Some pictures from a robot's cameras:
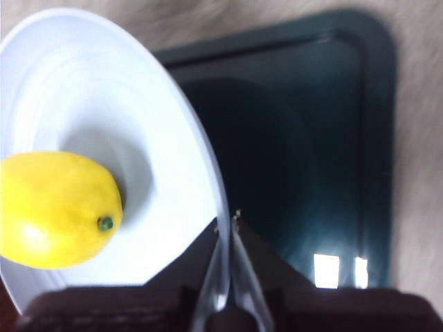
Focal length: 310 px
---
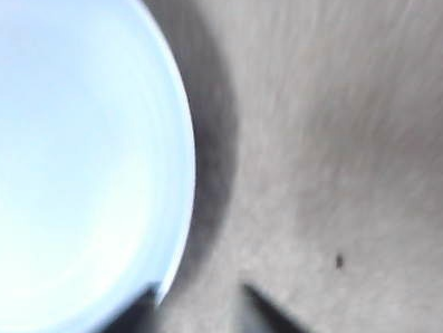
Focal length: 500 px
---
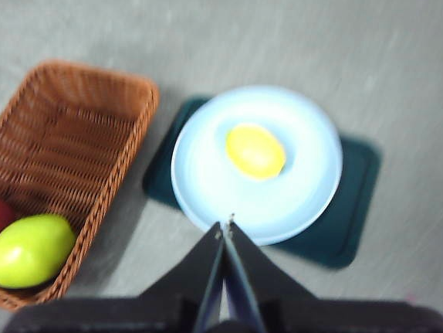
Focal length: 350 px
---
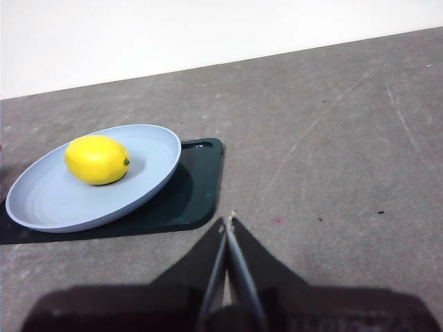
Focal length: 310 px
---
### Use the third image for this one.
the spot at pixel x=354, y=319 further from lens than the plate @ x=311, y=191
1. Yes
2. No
2. No

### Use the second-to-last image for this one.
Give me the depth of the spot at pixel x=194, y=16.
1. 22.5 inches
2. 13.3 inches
1. 22.5 inches

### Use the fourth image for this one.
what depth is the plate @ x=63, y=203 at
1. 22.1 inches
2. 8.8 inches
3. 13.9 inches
3. 13.9 inches

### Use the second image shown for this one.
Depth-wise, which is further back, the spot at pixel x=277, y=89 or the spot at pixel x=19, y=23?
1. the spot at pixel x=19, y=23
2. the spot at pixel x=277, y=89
1. the spot at pixel x=19, y=23

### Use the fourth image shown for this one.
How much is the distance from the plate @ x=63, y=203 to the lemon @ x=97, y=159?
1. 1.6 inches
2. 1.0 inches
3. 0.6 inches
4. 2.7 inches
4. 2.7 inches

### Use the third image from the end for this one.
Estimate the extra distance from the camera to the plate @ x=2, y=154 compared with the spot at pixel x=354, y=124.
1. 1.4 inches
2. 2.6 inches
1. 1.4 inches

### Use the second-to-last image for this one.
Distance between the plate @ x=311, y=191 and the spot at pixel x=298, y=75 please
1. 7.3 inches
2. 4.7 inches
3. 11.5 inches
1. 7.3 inches

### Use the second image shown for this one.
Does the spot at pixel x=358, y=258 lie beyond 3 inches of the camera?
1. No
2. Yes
2. Yes

